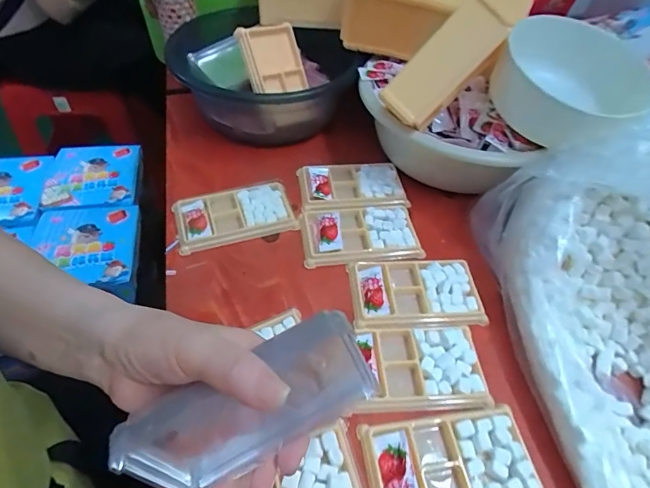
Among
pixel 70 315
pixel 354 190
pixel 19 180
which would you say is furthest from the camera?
pixel 19 180

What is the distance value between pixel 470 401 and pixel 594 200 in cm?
22.6

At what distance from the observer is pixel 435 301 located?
41.9 cm

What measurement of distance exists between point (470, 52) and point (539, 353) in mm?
392

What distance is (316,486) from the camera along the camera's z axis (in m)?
0.301

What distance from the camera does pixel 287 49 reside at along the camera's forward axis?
21.74 inches

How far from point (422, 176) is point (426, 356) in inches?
9.89

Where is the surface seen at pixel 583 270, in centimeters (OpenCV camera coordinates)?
(25.4, 2.6, 39.2)

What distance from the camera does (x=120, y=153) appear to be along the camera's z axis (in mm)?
758

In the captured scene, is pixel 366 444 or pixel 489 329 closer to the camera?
pixel 366 444

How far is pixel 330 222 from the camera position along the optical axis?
469mm

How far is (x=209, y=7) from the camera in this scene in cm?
61.7

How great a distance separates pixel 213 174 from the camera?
1.801 ft

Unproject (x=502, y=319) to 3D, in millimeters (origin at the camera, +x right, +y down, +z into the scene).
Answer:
(188, 80, 423)

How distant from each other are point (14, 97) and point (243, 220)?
103.0 centimetres

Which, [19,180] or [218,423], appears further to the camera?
[19,180]

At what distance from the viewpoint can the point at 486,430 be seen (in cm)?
33.7

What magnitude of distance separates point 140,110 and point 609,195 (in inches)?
40.91

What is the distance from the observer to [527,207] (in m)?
0.400

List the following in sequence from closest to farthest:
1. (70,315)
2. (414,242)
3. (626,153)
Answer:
(70,315), (626,153), (414,242)

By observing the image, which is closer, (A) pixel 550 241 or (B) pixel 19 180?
(A) pixel 550 241

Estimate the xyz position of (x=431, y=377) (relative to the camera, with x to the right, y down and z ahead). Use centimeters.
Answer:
(9.6, 12.0, 36.1)

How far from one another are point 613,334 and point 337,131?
0.421 metres
